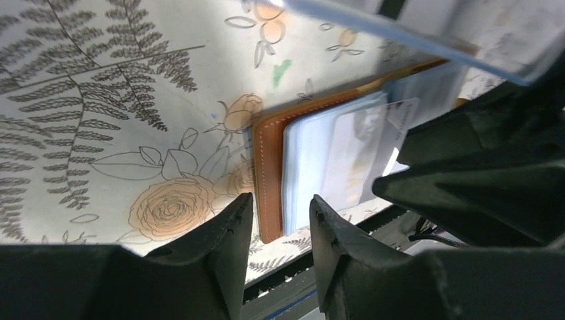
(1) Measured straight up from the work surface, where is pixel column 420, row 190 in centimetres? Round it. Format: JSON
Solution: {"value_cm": 5}
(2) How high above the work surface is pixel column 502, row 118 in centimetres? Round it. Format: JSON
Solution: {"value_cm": 5}
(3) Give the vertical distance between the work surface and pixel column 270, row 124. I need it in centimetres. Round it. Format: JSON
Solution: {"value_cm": 0}
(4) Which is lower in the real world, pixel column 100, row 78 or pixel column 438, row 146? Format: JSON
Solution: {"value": "pixel column 100, row 78"}
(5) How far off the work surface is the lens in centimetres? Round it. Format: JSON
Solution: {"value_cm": 10}
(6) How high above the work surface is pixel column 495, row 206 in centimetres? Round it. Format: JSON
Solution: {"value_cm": 8}
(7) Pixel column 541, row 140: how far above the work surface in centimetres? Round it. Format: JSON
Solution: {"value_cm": 7}
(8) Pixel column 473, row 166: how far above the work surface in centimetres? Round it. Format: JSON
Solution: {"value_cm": 6}
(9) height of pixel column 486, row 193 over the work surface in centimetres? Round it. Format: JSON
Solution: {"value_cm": 7}
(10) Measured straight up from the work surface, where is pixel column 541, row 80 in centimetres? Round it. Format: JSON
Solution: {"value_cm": 5}
